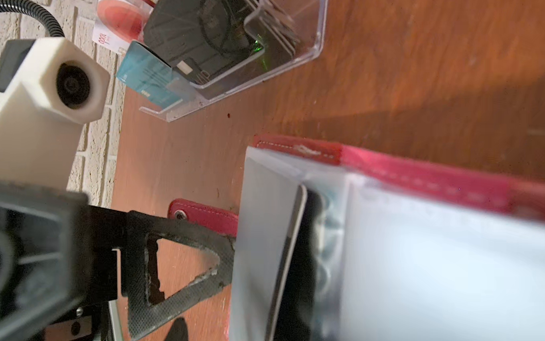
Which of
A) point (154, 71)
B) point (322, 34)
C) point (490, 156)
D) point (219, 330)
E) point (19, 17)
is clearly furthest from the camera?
point (19, 17)

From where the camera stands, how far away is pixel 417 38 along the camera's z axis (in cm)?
8.8

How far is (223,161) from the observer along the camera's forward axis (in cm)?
16.8

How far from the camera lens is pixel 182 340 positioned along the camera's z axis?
7.6 cm

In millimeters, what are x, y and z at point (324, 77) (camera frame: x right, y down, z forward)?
(19, -34, 113)

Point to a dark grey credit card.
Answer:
(287,272)

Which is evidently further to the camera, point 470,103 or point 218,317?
point 218,317

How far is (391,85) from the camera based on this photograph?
91 millimetres

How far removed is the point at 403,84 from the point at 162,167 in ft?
0.79

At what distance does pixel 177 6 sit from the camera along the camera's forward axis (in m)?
0.12

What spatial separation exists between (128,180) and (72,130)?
1.061ft

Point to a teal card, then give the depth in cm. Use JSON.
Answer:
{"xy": [149, 72], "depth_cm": 19.8}

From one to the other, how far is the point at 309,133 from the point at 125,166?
0.42 metres

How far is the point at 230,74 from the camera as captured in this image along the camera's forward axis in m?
0.15

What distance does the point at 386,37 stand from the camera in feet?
0.31

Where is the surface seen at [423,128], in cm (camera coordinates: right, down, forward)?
(4.0, -1.1, 8.3)

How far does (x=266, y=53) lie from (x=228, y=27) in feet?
0.07

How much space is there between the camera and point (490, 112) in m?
0.07

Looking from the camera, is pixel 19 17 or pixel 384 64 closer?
pixel 384 64
